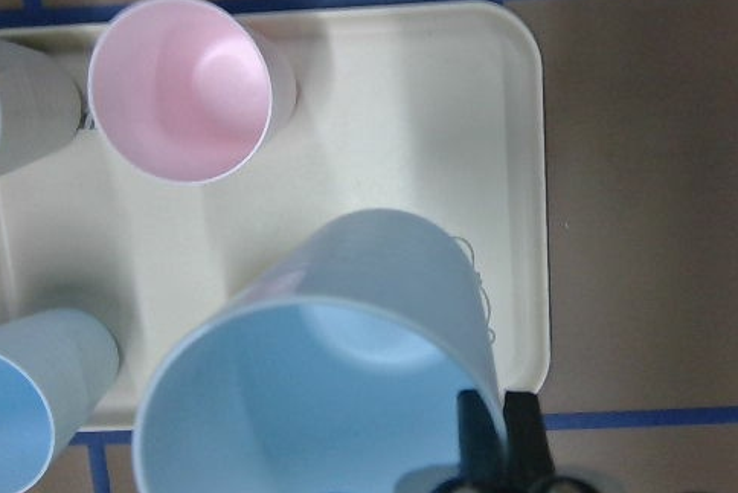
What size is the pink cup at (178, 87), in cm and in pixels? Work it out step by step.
Real size ≈ 9.8 cm
Edge pixels: (100, 35), (262, 143)
Apparent size = √((262 − 100)² + (143 − 35)²) = 195 px
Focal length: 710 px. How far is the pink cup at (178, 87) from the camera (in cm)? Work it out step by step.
Distance = focal length × real size ÷ apparent size = 710 × 9.8 ÷ 195 = 35.7 cm
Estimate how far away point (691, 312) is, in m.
0.410
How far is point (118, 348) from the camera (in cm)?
41.6
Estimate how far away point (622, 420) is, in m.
0.422
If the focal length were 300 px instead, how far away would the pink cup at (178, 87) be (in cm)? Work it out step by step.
Distance = focal length × real size ÷ apparent size = 300 × 9.8 ÷ 195 = 15.1 cm
